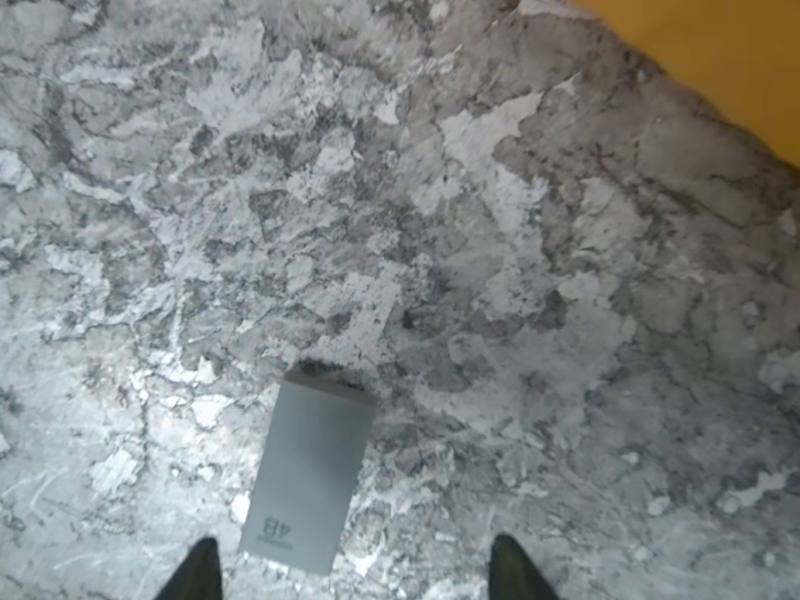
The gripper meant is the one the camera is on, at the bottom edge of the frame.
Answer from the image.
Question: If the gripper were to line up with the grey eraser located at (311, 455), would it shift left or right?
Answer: left

